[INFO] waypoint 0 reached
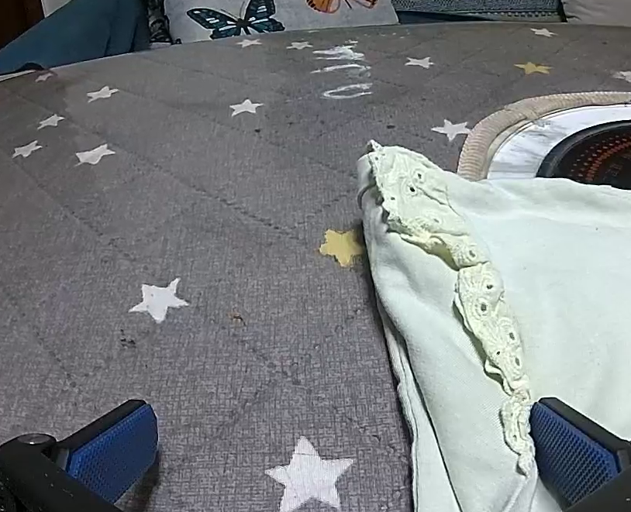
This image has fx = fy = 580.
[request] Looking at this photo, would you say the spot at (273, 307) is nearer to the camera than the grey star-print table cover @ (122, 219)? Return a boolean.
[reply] true
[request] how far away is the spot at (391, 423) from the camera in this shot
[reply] 6.5 in
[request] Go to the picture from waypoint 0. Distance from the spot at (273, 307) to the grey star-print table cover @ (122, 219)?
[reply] 4.2 in
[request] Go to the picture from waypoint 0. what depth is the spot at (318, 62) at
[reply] 16.9 in
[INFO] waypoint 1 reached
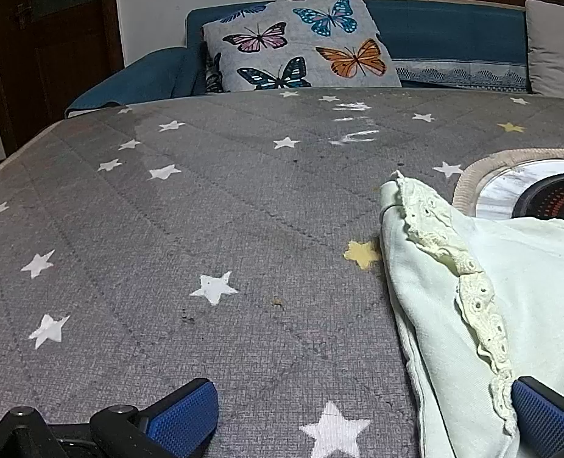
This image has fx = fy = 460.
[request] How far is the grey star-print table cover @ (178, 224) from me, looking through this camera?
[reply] 11.0 in
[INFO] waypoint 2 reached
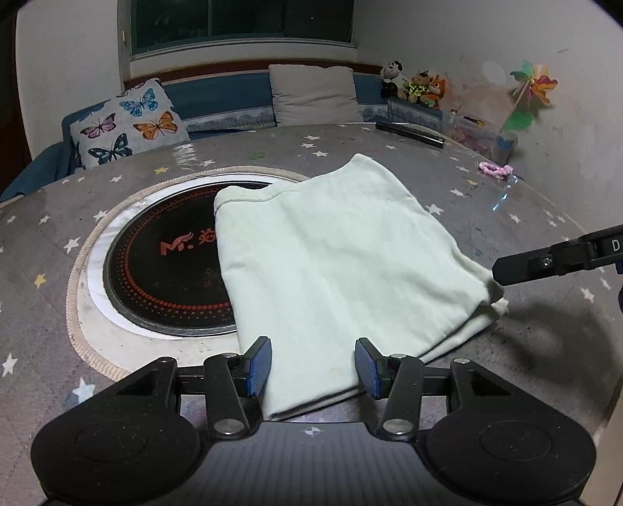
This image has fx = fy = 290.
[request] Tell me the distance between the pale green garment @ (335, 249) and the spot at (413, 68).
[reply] 90.0 in
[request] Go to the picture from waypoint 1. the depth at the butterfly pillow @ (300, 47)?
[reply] 57.8 in
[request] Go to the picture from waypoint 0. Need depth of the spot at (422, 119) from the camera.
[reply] 13.0 in
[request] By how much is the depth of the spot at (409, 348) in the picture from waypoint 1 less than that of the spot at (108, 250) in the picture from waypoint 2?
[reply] 3.3 in
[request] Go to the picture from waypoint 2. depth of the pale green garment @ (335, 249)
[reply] 8.4 in
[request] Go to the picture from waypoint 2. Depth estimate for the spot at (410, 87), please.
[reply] 67.9 in
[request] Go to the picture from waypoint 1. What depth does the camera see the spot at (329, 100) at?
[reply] 18.7 in
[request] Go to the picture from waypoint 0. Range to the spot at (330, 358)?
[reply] 7.5 in
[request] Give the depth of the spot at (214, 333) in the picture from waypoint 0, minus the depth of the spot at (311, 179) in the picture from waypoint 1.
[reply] -4.3 in
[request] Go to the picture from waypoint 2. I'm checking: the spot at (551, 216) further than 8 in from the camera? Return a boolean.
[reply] true
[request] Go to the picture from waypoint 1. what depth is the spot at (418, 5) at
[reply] 62.3 in
